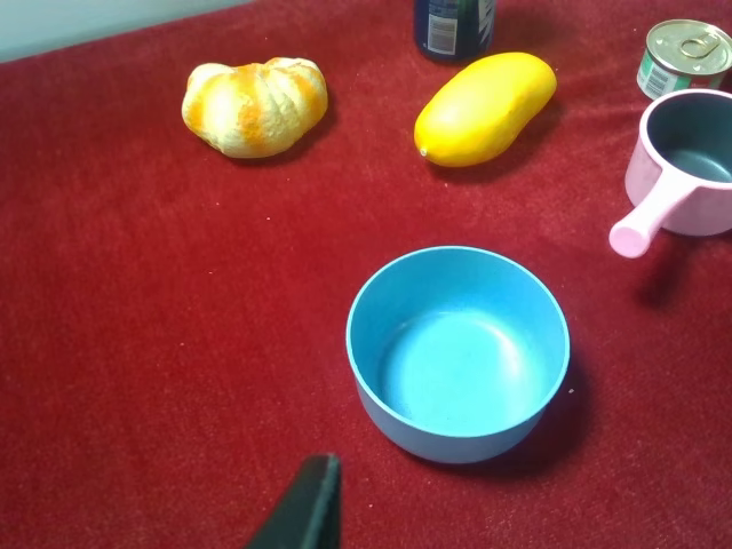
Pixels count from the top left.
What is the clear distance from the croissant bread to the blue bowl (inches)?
6in

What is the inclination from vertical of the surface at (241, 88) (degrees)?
80 deg

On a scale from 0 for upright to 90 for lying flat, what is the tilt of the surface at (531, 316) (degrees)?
8 deg

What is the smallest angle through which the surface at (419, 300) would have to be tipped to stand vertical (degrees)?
14 deg

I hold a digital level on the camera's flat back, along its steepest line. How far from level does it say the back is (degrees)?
36 deg

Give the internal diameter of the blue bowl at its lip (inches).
4in

